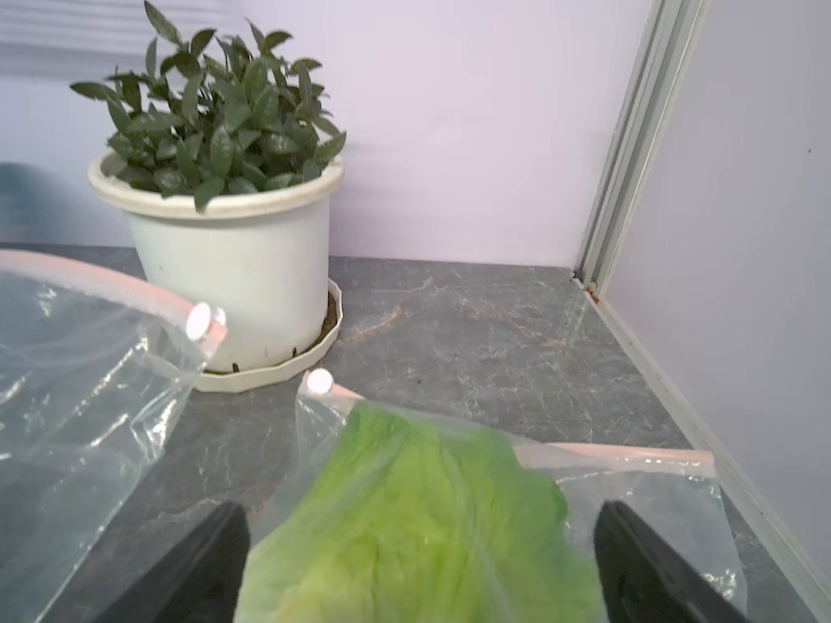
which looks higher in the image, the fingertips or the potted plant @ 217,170 the potted plant @ 217,170
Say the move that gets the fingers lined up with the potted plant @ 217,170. left by 12.2 centimeters; up by 4.1 centimeters
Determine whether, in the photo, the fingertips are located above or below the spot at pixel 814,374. below
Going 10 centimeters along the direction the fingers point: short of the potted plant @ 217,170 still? yep
